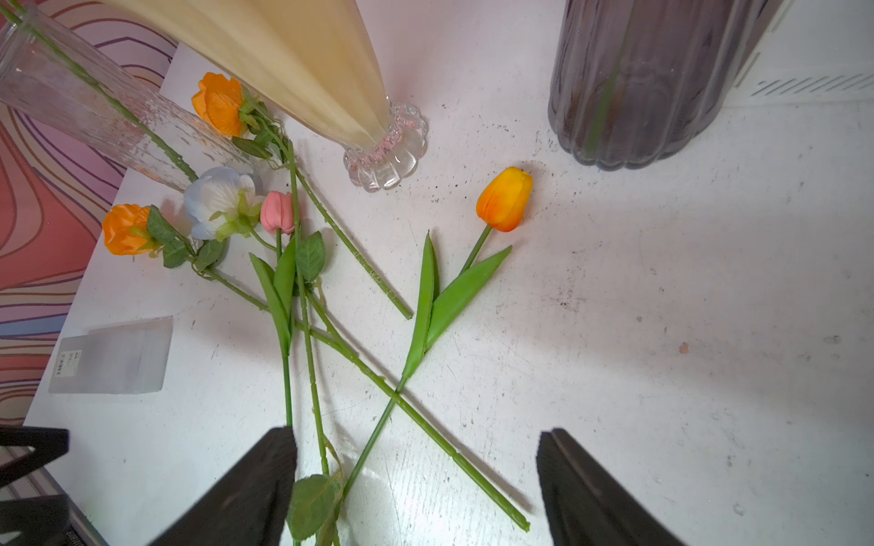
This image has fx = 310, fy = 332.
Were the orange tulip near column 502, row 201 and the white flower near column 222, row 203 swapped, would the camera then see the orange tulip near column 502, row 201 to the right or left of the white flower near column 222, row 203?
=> left
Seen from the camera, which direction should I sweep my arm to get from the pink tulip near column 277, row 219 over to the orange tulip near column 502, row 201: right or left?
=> right
